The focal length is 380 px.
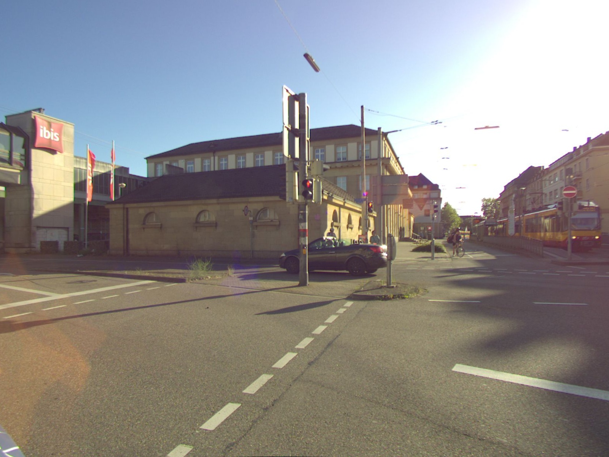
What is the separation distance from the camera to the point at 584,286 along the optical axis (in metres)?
9.83

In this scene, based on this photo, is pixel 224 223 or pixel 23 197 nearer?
pixel 224 223

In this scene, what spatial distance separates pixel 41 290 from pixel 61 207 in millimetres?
26424

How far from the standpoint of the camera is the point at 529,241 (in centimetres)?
2618

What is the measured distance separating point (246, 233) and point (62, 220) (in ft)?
65.9

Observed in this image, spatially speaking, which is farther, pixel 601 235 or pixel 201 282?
pixel 601 235

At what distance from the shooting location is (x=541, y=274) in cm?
1317

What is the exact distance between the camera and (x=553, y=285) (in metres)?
10.0

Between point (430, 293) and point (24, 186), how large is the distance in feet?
108

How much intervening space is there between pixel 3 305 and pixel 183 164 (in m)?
50.5

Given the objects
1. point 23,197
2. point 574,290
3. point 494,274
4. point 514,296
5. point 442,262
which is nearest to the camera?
point 514,296

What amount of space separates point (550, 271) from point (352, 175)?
113 ft

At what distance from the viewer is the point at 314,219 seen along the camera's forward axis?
2128 centimetres

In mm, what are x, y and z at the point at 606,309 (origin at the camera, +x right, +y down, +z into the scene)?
(5097, 1334, 6762)

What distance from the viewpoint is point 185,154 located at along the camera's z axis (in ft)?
183

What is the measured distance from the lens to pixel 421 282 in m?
10.5

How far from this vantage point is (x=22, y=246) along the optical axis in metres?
29.6

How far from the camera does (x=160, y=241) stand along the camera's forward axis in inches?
974

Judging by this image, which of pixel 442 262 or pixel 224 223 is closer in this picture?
pixel 442 262

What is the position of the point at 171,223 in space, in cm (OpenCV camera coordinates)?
(-871, -33, 2440)

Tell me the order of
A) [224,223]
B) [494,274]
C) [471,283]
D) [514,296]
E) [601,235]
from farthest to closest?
[601,235] → [224,223] → [494,274] → [471,283] → [514,296]

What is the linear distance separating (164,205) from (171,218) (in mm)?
954

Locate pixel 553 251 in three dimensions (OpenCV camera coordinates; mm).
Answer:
(15821, 1387, 25255)
